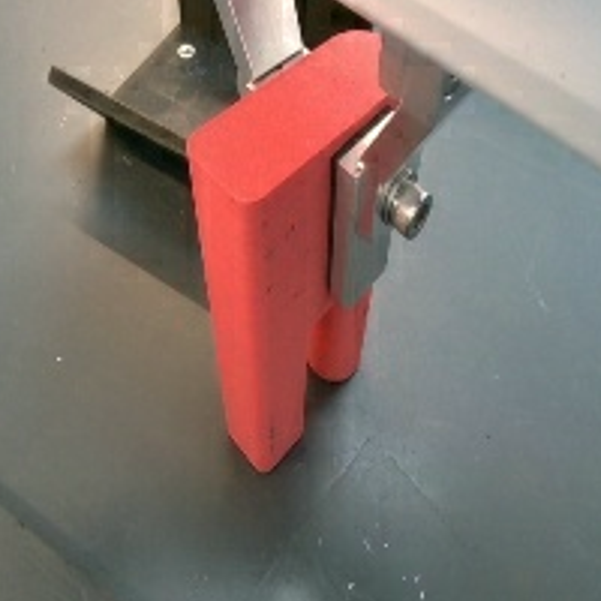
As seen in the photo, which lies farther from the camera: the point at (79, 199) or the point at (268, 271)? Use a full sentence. Between the point at (79, 199) and the point at (268, 271), the greater distance from the camera belongs to the point at (79, 199).
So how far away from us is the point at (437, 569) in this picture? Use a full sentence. The picture puts the point at (437, 569) at a depth of 165mm.
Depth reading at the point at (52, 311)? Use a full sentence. Measured from the camera, the point at (52, 311) is 202mm away.
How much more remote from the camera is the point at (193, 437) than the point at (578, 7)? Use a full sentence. Taking the point at (578, 7) as the reference, the point at (193, 437) is farther away by 118mm.
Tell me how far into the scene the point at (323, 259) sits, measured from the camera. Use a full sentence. The point at (323, 259) sits 135mm from the camera.
